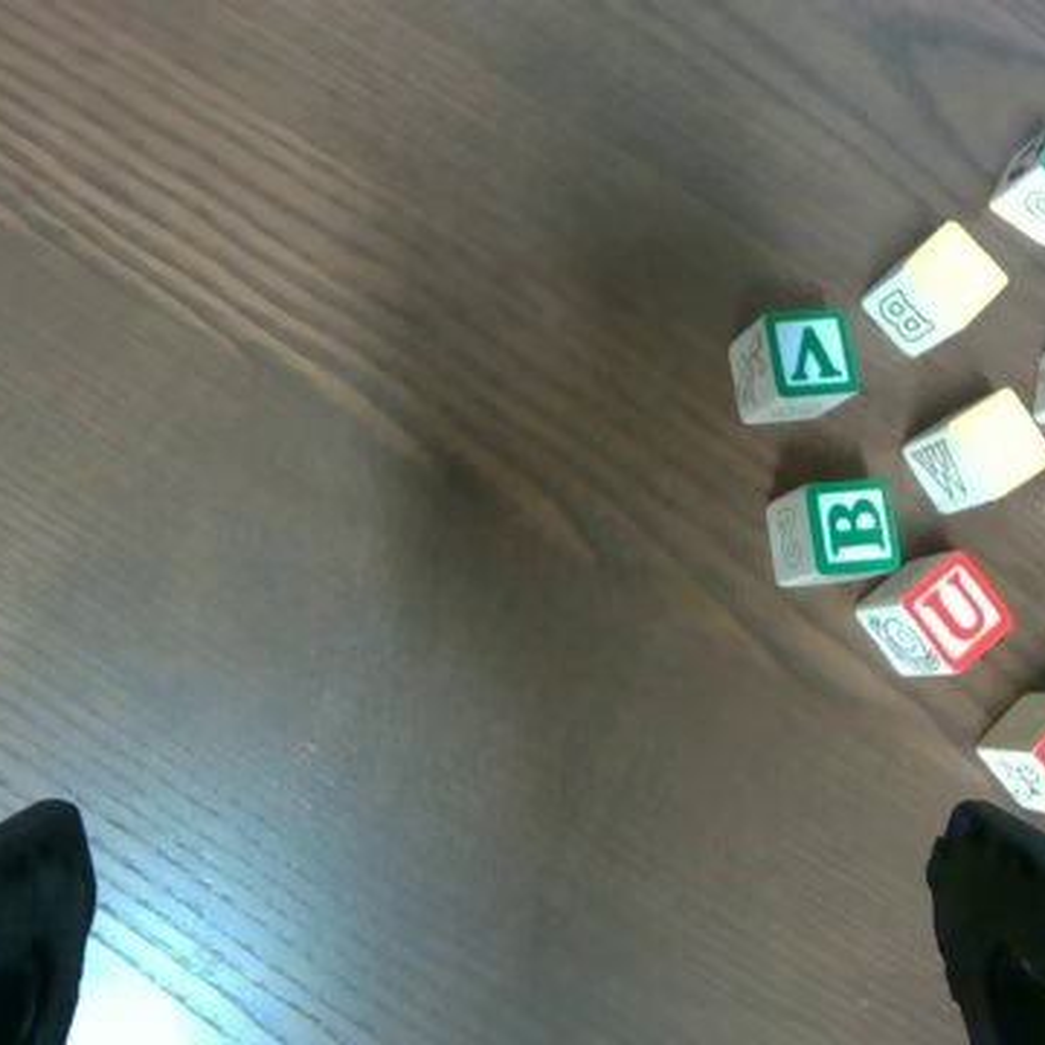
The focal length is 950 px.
Suppose a robot must pull the red-bordered cube at pixel (x=939, y=619), not push it, so it ends up further off-centre in the image. Which side of the red-bordered cube at pixel (x=939, y=619) should the gripper hold, right or left? Right
If air were blown at the red-bordered cube at pixel (x=939, y=619) from the photo's middle outward, which way would the red-bordered cube at pixel (x=939, y=619) be pushed, right or left? Right
